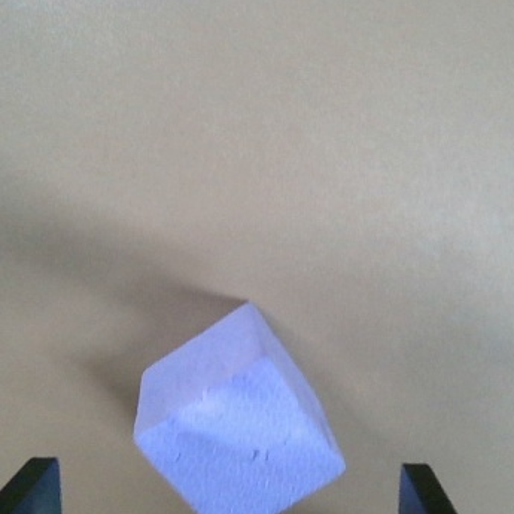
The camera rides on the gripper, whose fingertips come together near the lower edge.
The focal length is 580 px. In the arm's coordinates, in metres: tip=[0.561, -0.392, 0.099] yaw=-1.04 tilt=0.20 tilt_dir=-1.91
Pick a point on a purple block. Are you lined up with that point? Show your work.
Purple block: at (234, 429)
Spot straight below the gripper: (222, 420)
Error right in the picture ≈ 0.005 m
Error up in the picture ≈ -0.004 m
Picture right, in the arm's axes = (cos(yaw), sin(yaw)) = (cos(-1.04), sin(-1.04)) = (0.506, -0.862)
Picture up, in the arm's axes = (-sin(yaw), cos(yaw)) = (0.862, 0.506)
Move = error right × picture right + error up × picture up = 0.005 × (0.506, -0.862) + (-0.004) × (0.862, 0.506) = (-0.001, -0.006) m
Target = tip + move = (0.561, -0.392) + (-0.001, -0.006) = (0.560, -0.398) m
Length of the move = √((-0.001)² + (-0.006)²) = 0.006 m
Lined up (within 0.02 m)? 0.006 < 0.02, so yes
